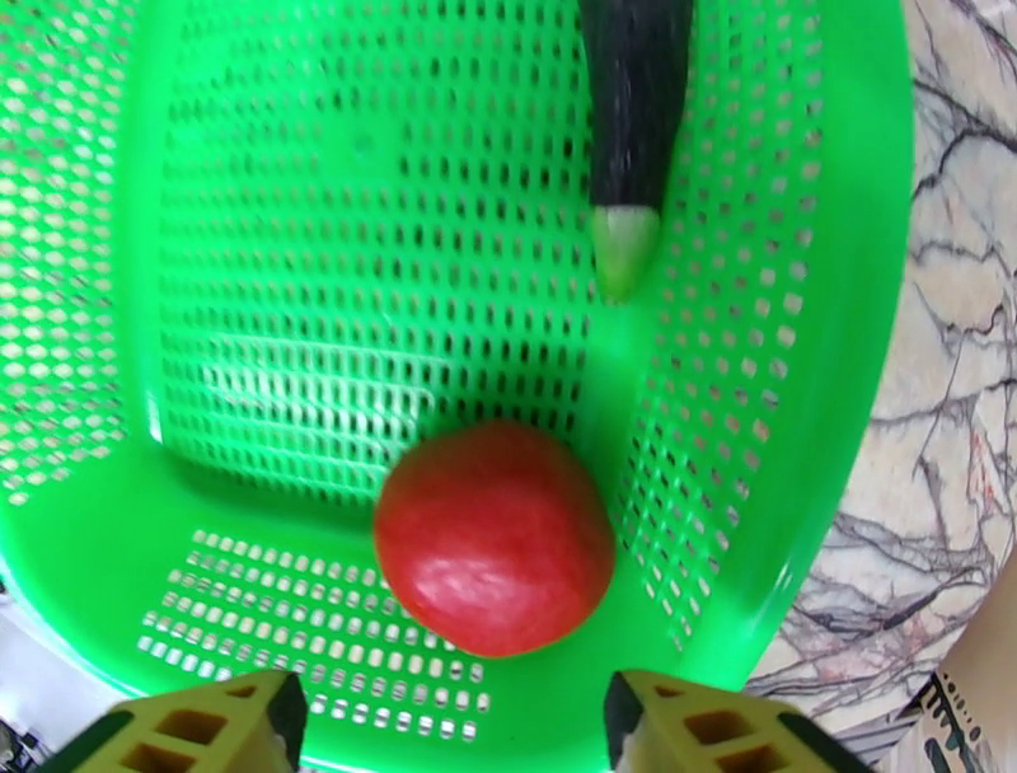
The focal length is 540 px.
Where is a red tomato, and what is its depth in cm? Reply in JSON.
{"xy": [492, 529], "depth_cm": 15.9}
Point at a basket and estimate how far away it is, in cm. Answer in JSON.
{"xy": [294, 229], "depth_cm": 18.3}
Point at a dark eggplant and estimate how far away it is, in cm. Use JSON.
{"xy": [637, 38], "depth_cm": 12.4}
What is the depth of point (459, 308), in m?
0.189
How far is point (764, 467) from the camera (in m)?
0.115
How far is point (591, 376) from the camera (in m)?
0.193
